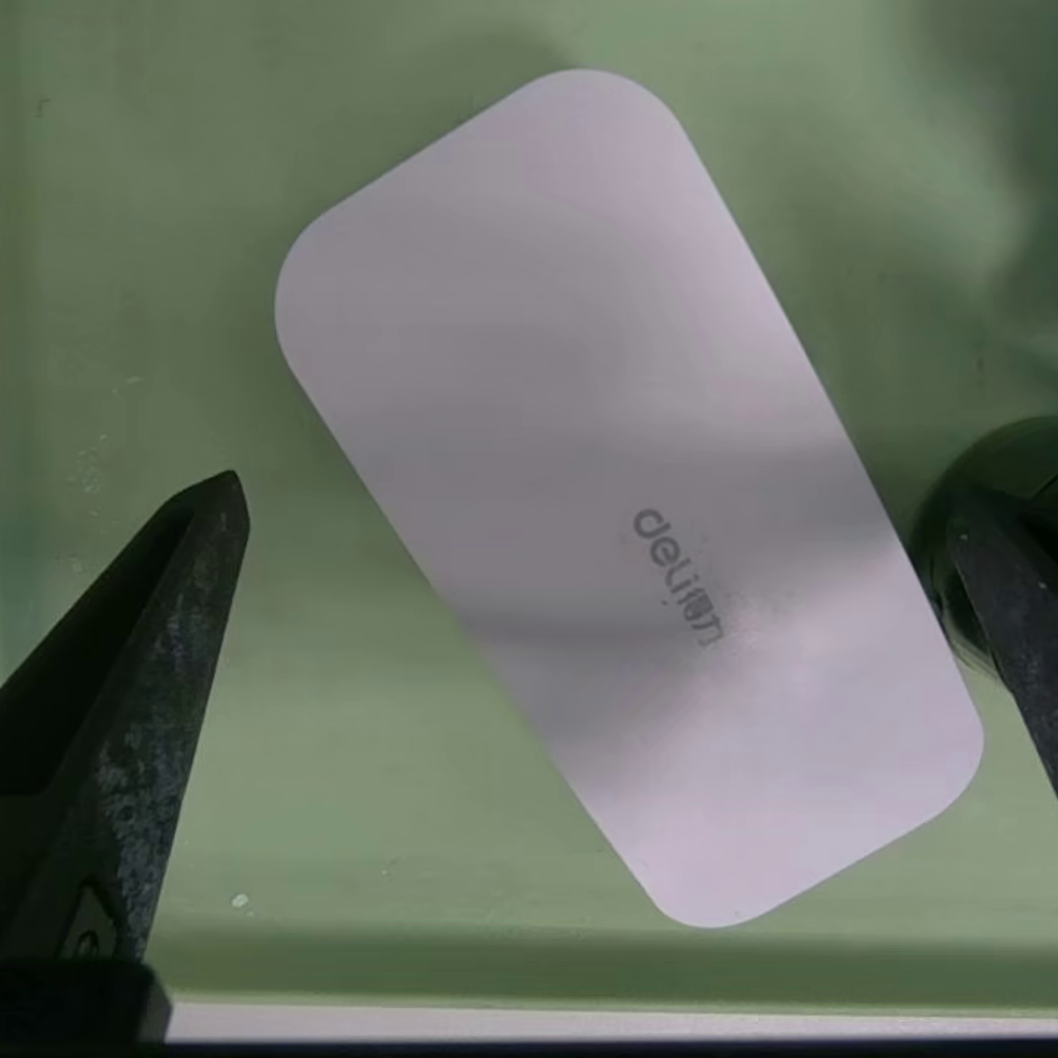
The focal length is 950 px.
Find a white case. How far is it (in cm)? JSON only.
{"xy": [597, 487], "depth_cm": 13.0}
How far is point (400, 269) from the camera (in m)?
0.124
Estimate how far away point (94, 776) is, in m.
0.075
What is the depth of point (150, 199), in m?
0.143
